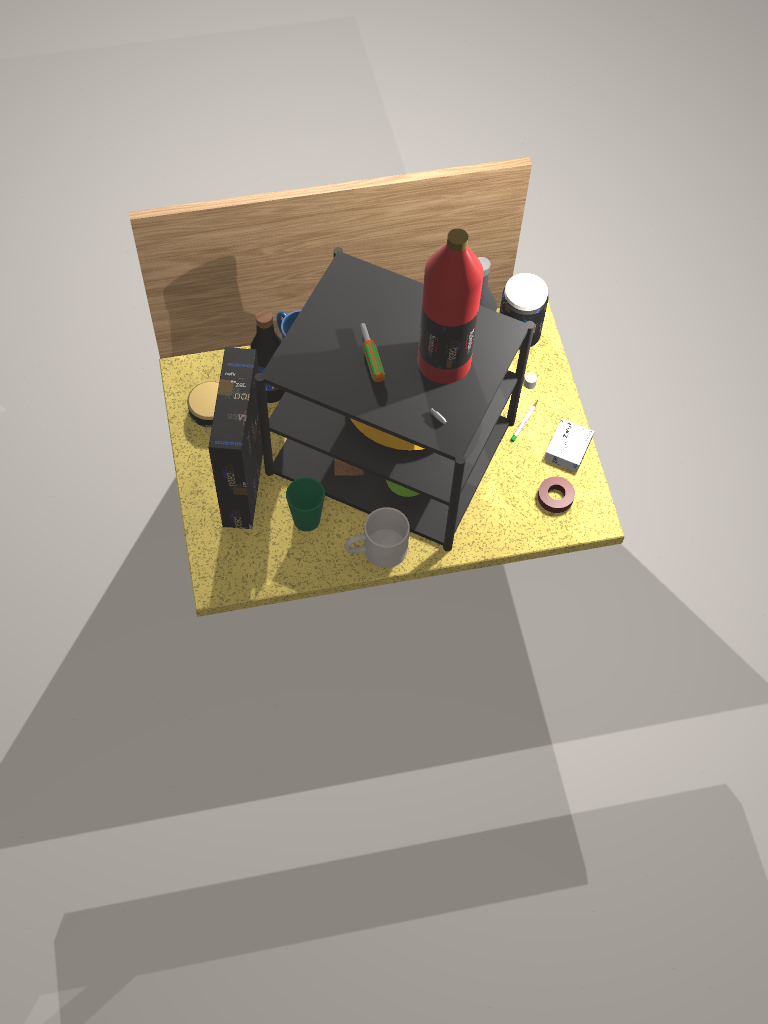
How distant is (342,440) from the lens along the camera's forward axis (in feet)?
7.427

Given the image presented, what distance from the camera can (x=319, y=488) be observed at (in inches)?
90.73

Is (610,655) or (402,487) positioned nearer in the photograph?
(402,487)

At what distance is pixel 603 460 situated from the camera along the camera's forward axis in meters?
3.396

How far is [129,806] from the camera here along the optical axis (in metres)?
2.940

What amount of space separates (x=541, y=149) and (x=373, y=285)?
1.863 metres

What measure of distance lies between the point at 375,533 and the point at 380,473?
15.9 centimetres

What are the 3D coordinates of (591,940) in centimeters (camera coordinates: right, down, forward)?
(44.4, 91.6, 282.5)

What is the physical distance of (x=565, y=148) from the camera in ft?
12.814

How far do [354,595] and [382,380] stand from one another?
3.737 feet

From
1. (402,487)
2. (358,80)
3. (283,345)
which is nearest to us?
(283,345)

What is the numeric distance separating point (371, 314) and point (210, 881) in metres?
1.356

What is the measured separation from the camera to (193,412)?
2.432 meters

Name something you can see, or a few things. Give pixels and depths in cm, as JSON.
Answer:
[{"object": "mug", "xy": [383, 538], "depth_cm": 235.0}, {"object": "cup", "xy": [305, 502], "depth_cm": 235.9}]

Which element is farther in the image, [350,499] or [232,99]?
[232,99]

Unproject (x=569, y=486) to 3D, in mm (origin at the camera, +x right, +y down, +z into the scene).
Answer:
(336, -46, 2393)

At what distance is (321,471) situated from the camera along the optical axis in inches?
94.64

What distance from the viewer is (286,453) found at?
242.0 cm
